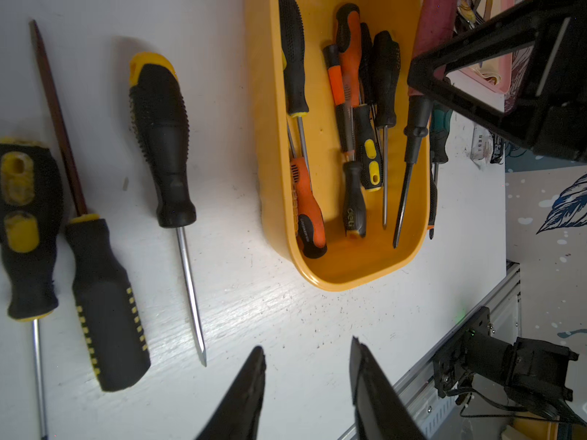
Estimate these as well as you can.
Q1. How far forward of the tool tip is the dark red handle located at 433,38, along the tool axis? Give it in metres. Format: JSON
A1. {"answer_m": 0.112}

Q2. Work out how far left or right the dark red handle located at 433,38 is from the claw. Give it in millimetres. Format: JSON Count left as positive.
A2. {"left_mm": -74}

